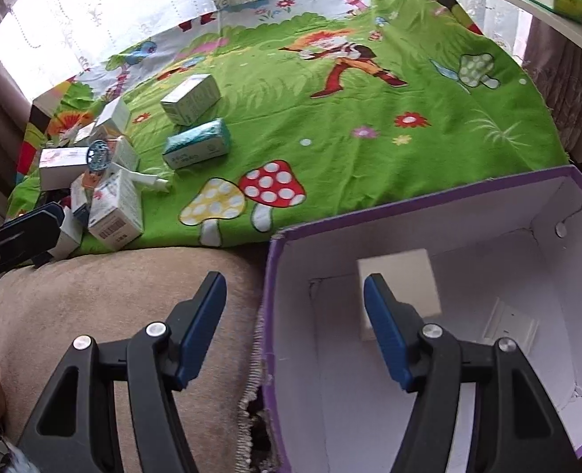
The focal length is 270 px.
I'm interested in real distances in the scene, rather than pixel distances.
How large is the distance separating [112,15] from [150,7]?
0.12 m

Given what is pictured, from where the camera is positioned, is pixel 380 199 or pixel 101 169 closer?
pixel 380 199

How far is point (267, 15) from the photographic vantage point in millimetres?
473

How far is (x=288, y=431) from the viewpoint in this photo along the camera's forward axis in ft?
0.47

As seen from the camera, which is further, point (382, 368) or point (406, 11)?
point (406, 11)

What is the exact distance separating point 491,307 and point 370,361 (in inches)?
5.41

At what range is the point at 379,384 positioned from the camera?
8.58 inches

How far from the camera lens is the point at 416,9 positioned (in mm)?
276

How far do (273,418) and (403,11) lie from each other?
534 mm

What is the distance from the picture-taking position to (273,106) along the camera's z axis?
291 mm

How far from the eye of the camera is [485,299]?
0.23 metres

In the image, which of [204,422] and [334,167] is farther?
[334,167]

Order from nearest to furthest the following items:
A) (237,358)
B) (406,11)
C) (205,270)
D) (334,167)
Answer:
(237,358) → (205,270) → (334,167) → (406,11)

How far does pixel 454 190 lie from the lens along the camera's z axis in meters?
0.17

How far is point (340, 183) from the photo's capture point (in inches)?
8.24

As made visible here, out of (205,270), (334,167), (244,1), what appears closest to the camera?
(205,270)

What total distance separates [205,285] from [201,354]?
0.03 m

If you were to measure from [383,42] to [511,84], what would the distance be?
215 mm

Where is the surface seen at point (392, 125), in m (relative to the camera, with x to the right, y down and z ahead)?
(0.097, -0.104, 0.232)

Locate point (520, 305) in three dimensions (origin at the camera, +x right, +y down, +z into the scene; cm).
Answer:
(24.3, 8.3, 20.9)

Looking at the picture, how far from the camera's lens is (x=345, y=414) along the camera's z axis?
211mm

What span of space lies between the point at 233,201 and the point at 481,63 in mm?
329

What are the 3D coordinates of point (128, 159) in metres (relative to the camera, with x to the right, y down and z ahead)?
(-0.194, -0.085, 0.273)
